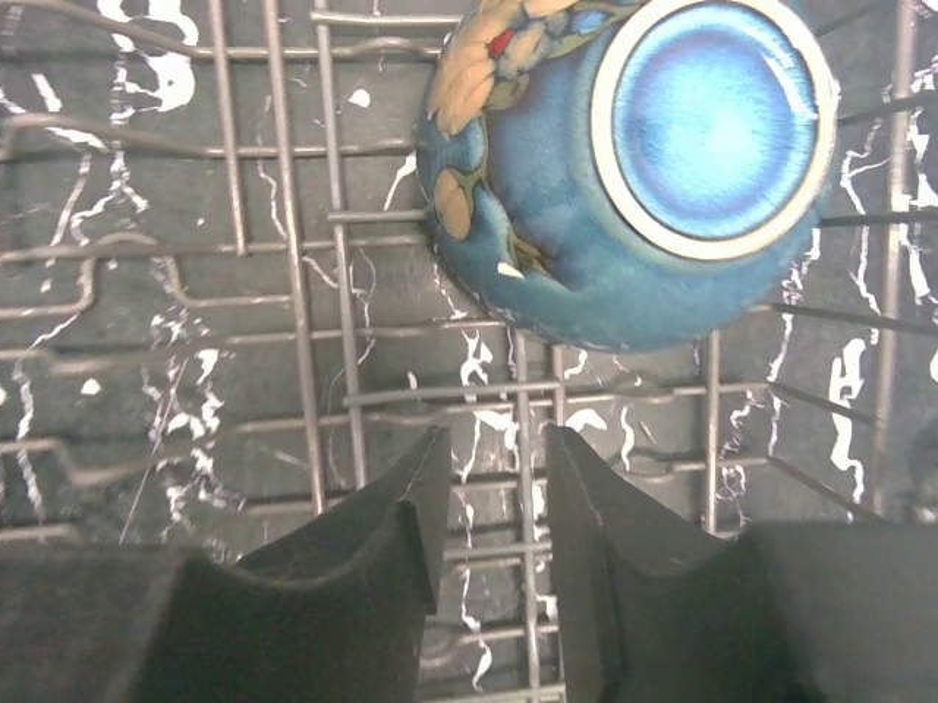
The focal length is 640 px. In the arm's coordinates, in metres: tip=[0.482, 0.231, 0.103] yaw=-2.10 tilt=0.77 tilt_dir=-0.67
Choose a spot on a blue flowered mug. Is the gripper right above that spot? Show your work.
Blue flowered mug: pixel (623, 132)
Spot straight below the gripper: (453, 385)
Gap right in the picture ≈ 0.031 m
Gap up in the picture ≈ 0.067 m
Picture right, in the arm's axes = (cos(yaw), sin(yaw)) = (cos(-2.10), sin(-2.10)) = (-0.505, -0.863)
Picture up, in the arm's axes = (-sin(yaw), cos(yaw)) = (0.863, -0.505)
Move = gap right · picture right + gap up · picture up = 0.031 · (-0.505, -0.863) + 0.067 · (0.863, -0.505) = (0.042, -0.061) m
Goal = tip + move = (0.482, 0.231) + (0.042, -0.061) = (0.524, 0.170) m
Length of the move = √(0.042² + (-0.061)²) = 0.074 m
Lined up (within 0.02 m)? 0.074 ≥ 0.02, so no
